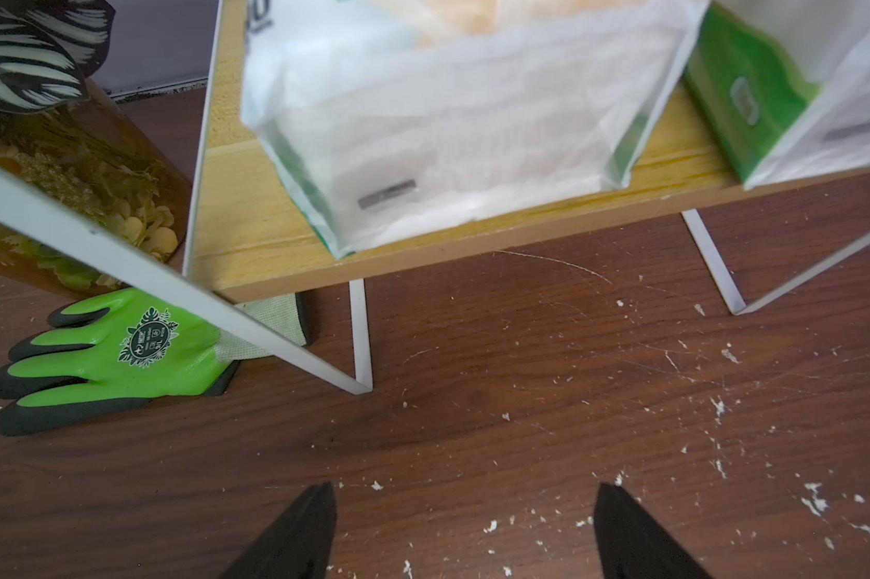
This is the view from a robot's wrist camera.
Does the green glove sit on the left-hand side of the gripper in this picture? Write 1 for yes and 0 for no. 1
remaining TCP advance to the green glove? 0.149 m.
